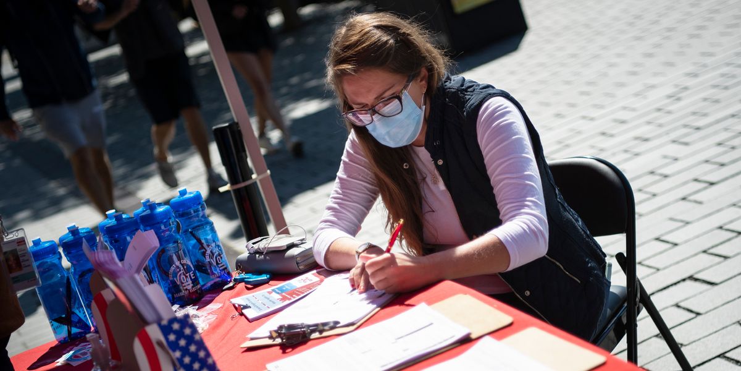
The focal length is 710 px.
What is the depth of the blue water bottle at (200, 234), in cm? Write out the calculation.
Edges: (181, 188), (221, 287)
Real size ≈ 34.9 cm
Apparent size = √((221 - 181)² + (287 - 188)²) = 107 px
Distance from the camera = focal length × real size / apparent size = 710 × 34.9 / 107 = 231.6 cm
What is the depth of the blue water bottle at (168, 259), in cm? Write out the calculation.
Edges: (145, 200), (186, 305)
Real size ≈ 35.9 cm
Apparent size = √((186 - 145)² + (305 - 200)²) = 113 px
Distance from the camera = focal length × real size / apparent size = 710 × 35.9 / 113 = 225.6 cm
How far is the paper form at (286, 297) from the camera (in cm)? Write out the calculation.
Edges: (235, 308), (331, 274)
Real size ≈ 30.0 cm
Apparent size = √((331 - 235)² + (308 - 274)²) = 102 px
Distance from the camera = focal length × real size / apparent size = 710 × 30.0 / 102 = 208.8 cm
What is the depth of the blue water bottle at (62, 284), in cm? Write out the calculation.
Edges: (35, 239), (76, 339)
Real size ≈ 34.2 cm
Apparent size = √((76 - 35)² + (339 - 239)²) = 108 px
Distance from the camera = focal length × real size / apparent size = 710 × 34.2 / 108 = 224.8 cm
